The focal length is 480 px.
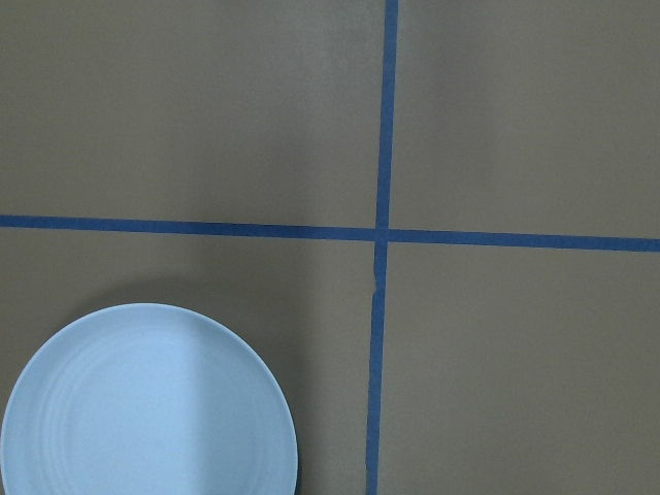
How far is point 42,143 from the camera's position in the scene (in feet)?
1.284

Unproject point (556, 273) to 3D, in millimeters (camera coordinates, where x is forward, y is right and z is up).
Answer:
(368, 174, -21)

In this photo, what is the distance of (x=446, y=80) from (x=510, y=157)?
78 millimetres

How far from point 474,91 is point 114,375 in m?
0.363

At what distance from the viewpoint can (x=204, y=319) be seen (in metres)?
0.357

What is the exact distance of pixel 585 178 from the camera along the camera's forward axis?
367 mm

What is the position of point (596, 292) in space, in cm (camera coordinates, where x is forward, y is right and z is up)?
(36.6, 20.4, -3.6)

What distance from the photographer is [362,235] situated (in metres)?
0.376

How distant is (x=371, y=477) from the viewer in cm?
37.5

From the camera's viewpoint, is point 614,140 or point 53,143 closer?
point 614,140

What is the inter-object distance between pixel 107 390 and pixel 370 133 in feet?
0.961

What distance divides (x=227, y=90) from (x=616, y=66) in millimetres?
304

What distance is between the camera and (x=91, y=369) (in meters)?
0.378

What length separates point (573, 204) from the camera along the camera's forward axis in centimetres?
36.8

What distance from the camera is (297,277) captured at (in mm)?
379

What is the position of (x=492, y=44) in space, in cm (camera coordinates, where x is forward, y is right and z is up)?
(37.1, 12.6, 15.7)

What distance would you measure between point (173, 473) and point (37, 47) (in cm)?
36.5

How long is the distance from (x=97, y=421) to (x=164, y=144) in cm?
22.8

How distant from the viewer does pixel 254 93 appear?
38.2cm
